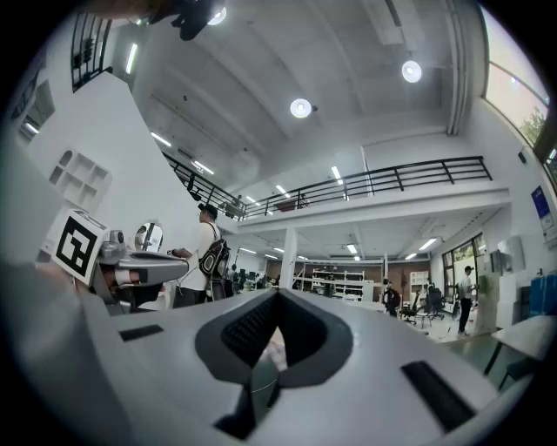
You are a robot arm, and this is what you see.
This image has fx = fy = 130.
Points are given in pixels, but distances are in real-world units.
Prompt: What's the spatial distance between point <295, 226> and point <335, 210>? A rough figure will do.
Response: About 1.1m.

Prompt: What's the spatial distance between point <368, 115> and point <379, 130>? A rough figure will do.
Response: About 0.9m.

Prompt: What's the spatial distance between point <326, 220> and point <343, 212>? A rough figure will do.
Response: About 0.4m.

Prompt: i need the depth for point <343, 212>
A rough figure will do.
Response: About 2.7m.

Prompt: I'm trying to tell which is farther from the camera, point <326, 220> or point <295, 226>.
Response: Point <295, 226>.

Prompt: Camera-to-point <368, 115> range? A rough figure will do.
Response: About 3.2m.

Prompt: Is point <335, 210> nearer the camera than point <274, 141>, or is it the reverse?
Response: Point <335, 210>.

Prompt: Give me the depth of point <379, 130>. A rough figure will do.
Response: About 2.9m.

